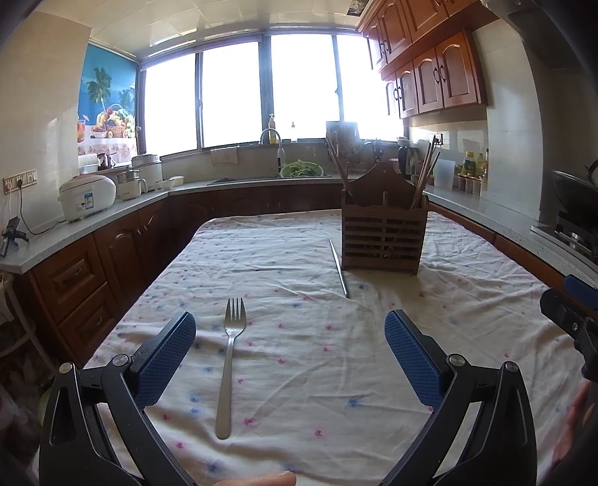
Operator: i need the depth for pixel [325, 240]
1) 207 mm
2) 130 mm
3) 329 mm
4) 524 mm
Robot: 4) 524 mm
Operator: How much further from the camera does the wooden utensil holder at [380, 239] appear to be than the fork at [229, 358]?
1) 142 mm
2) 424 mm
3) 82 mm
4) 246 mm
Robot: 1) 142 mm
Operator: Estimate, in the real 3D scene, the distance from the wooden utensil holder at [380, 239] to the cloth-covered bench at [466, 336].
1) 105 mm
2) 211 mm
3) 148 mm
4) 74 mm
Robot: 2) 211 mm
